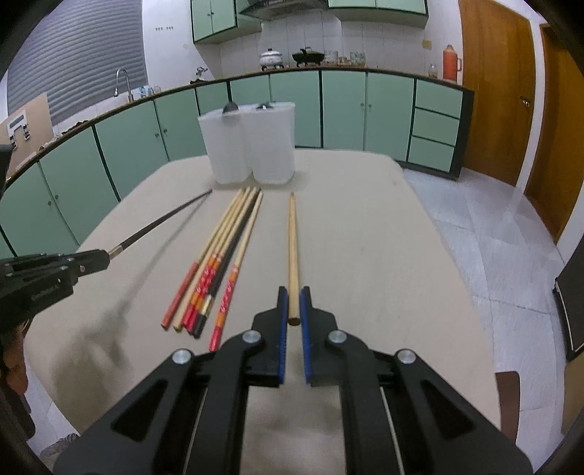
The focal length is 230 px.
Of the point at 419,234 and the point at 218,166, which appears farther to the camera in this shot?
the point at 218,166

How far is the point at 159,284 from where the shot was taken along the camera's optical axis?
0.661 ft

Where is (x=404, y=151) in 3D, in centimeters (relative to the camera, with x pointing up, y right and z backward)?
(68.3, 86.0, -149.4)

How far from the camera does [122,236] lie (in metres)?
0.273

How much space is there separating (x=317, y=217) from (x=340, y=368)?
21.8 cm

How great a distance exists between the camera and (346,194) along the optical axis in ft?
1.023

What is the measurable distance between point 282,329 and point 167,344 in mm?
132

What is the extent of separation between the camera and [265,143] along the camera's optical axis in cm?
30.4

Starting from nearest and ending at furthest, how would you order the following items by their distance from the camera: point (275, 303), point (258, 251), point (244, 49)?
point (275, 303)
point (258, 251)
point (244, 49)

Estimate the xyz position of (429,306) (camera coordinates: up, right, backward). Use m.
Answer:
(-0.059, 0.119, -0.165)

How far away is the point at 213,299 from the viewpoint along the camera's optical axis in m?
0.186

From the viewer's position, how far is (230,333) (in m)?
0.162

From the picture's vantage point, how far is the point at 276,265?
0.217 metres

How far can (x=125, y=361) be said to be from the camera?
0.133m

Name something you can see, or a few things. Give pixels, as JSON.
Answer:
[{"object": "pale wooden chopstick", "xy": [292, 240]}]

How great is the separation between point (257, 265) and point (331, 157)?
307mm

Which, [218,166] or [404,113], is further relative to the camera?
[404,113]

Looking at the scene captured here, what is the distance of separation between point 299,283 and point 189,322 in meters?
0.103
